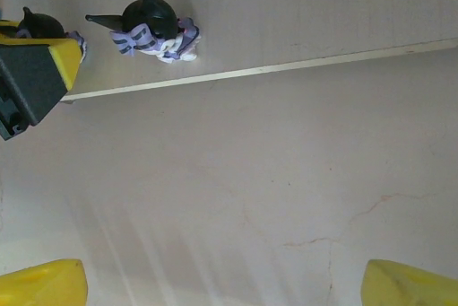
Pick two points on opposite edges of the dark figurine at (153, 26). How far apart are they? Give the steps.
True span ≈ 6.7 cm
Edge pixels: (92, 15), (199, 35)
Span in the image = sqrt((199 - 92)^2 + (35 - 15)^2) = 109 px
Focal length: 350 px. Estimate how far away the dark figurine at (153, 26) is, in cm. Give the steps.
Depth = focal length * true span / span in the image = 350 * 6.7 / 109 = 21.5 cm
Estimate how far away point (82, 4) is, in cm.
30.3
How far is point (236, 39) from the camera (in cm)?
22.3
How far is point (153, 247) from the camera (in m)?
0.34
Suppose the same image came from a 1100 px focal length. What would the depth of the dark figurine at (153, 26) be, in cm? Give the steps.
Depth = focal length * true span / span in the image = 1100 * 6.7 / 109 = 67.6 cm
